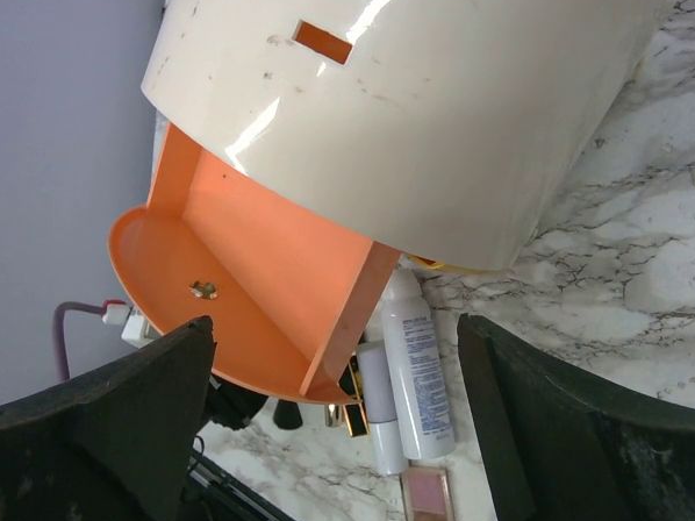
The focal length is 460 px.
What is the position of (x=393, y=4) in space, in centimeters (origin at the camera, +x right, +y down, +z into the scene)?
(1.5, -8.6, 15.3)

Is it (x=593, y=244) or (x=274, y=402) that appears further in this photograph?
(x=274, y=402)

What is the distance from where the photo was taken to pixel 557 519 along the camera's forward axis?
7.9cm

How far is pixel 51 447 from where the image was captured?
70mm

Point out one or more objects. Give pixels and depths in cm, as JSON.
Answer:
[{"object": "cream case", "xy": [444, 112], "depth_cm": 16.6}]

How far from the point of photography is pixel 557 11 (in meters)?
0.161

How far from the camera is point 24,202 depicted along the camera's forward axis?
0.658 m

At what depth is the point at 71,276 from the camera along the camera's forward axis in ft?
2.345

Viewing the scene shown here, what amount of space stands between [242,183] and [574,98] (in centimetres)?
19.3

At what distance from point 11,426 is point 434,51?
15.4 centimetres

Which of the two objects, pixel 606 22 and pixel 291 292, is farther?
pixel 291 292

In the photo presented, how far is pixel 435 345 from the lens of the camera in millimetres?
377

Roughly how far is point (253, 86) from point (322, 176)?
43 mm

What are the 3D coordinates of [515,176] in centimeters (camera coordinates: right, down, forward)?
(7.4, -3.7, 19.8)

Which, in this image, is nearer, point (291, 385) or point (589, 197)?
point (291, 385)

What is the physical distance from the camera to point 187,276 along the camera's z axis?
279mm

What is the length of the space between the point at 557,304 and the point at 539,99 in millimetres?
199

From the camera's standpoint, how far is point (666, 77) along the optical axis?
293mm
